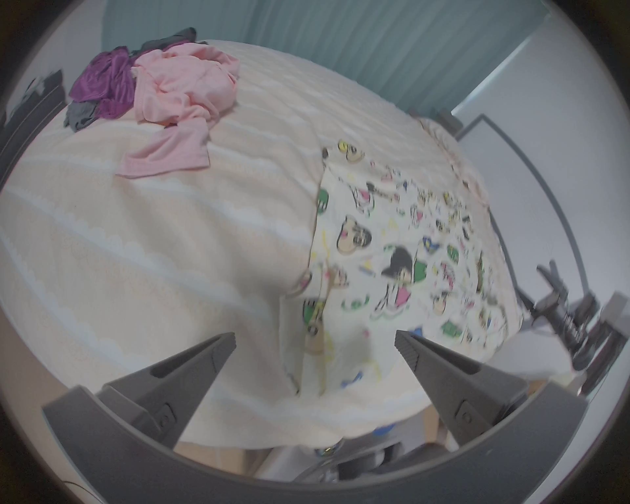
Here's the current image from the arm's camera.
Find the depth of point (237, 124).
Answer: around 19.9 centimetres
Compute the norm of the vector from point (295, 288) to point (211, 311).
Answer: around 6.7 centimetres
Checking: how far is point (452, 230) from my camera right now?
Answer: around 34.4 centimetres
How much distance separates the camera from point (295, 288)?
Answer: around 13.8 centimetres
please estimate depth for point (174, 349)
Answer: around 8.7 centimetres
